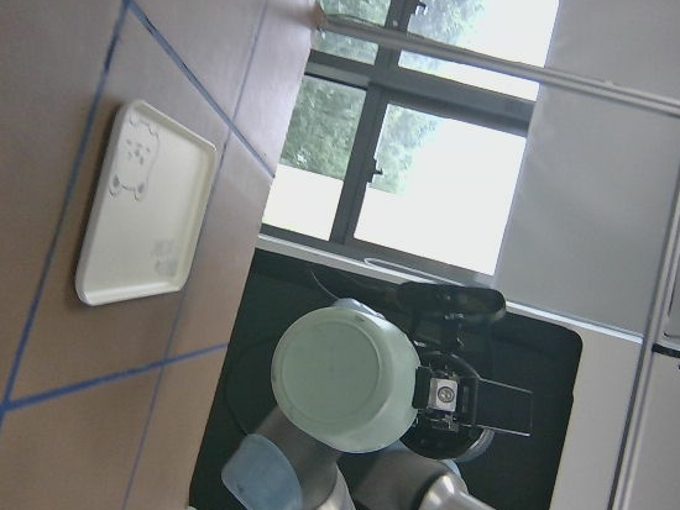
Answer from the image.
Operator: Distance from camera: which is greater, the spot at pixel 24,443 or the spot at pixel 451,392? Use a full sentence.
Robot: Seen from the camera, of the spot at pixel 24,443 and the spot at pixel 451,392 the further one is the spot at pixel 24,443.
Operator: Tell me how far into the scene the spot at pixel 240,90 sits, measured from the camera. Use a full sentence.
Robot: From the lens, the spot at pixel 240,90 is about 37.5 inches away.
Operator: Between the spot at pixel 5,221 and the spot at pixel 615,89, which is nearer the lens? Use a full sentence.
Robot: Between the spot at pixel 5,221 and the spot at pixel 615,89, the nearer to the camera turns out to be the spot at pixel 5,221.
Operator: The spot at pixel 15,101 is how far from the camera? Use a full sentence.
Robot: The depth of the spot at pixel 15,101 is 17.4 inches.
Operator: Estimate the camera's range to the spot at pixel 0,68. Use a full sentence.
Robot: From where the picture was taken, the spot at pixel 0,68 is about 16.5 inches away.
Operator: Any idea how far the spot at pixel 0,68 is from the spot at pixel 5,221? Use a full sentence.
Robot: A string stretched from the spot at pixel 0,68 to the spot at pixel 5,221 would measure 4.9 inches.
